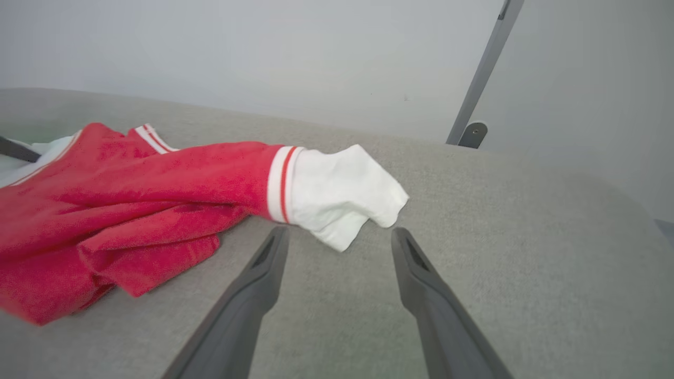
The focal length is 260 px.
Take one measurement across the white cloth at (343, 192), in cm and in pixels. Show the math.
Physical span ≈ 8.7 cm
Endpoints: (316, 237), (367, 154)
Apparent span = √((367 − 316)² + (237 − 154)²) = 97 px
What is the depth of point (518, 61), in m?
0.429
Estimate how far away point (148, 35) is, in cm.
49.7
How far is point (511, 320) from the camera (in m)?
0.189
